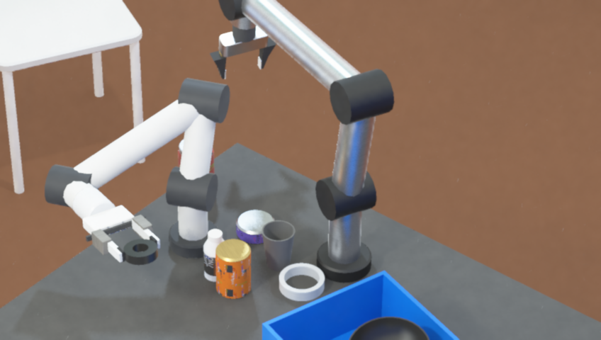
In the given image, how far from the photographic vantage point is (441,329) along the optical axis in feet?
12.181

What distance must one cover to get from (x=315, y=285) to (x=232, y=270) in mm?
185

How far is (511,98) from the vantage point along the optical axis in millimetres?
5928

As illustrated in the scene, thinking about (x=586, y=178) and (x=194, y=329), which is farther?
(x=586, y=178)

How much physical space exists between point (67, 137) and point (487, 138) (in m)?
1.290

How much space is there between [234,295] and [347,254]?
0.845 ft

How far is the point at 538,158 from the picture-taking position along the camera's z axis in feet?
18.624

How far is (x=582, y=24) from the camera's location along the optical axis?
20.610 feet

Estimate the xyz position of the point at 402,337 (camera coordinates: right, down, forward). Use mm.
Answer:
(203, 334, 3728)

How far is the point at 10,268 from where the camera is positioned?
17.191 feet

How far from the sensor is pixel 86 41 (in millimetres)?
5333

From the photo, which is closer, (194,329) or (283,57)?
(194,329)

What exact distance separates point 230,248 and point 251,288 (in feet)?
0.389

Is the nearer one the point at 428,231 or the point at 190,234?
the point at 190,234

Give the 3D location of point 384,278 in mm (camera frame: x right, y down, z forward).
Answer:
(173, 222, 3843)

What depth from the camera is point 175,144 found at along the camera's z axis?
5.716 m

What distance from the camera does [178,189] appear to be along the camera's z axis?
13.048 feet
